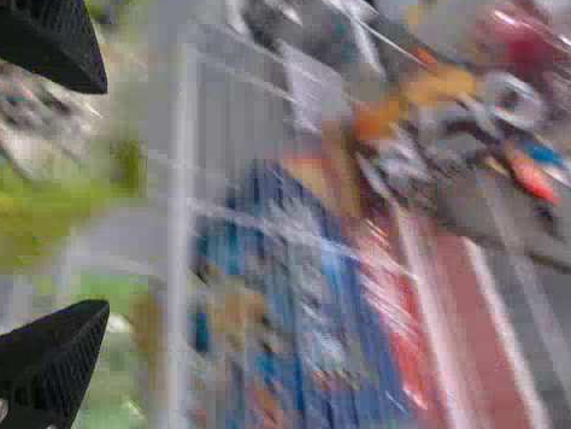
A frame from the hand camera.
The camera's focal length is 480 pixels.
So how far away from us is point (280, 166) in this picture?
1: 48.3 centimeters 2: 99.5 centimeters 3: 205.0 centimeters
1
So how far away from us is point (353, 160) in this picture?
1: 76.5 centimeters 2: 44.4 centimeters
2
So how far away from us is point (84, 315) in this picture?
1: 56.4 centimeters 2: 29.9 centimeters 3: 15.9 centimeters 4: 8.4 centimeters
3
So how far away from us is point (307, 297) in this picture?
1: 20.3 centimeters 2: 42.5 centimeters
2
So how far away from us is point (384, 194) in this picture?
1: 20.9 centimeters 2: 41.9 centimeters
2
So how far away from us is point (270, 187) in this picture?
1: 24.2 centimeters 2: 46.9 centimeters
2
